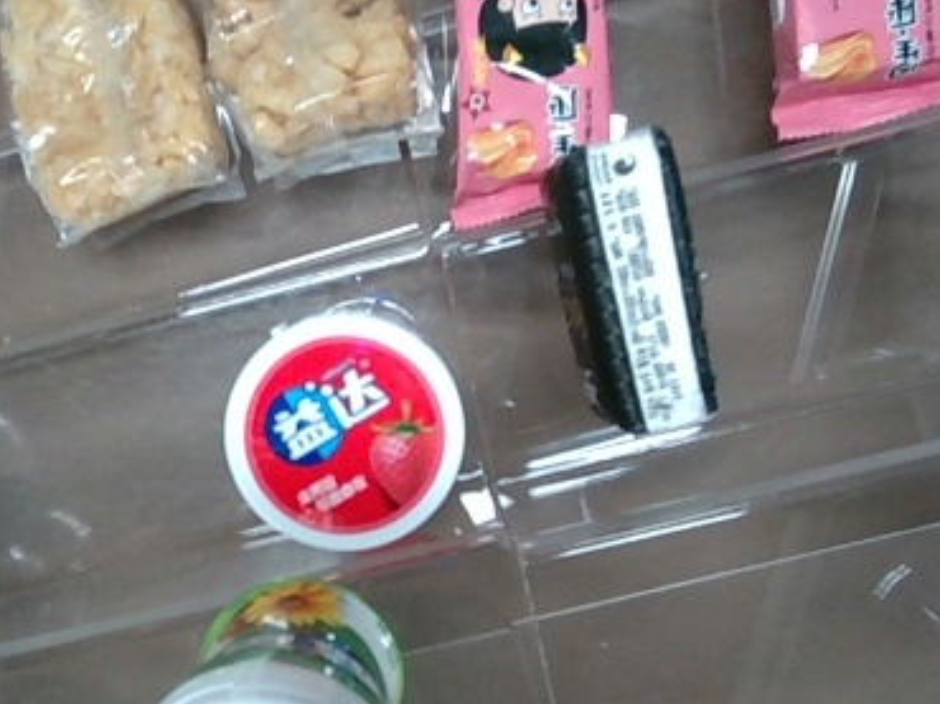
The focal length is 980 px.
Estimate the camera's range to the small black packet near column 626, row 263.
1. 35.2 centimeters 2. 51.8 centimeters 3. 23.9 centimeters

3

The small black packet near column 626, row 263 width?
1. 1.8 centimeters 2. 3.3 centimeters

2

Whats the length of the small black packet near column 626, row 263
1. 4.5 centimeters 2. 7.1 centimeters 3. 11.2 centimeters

2

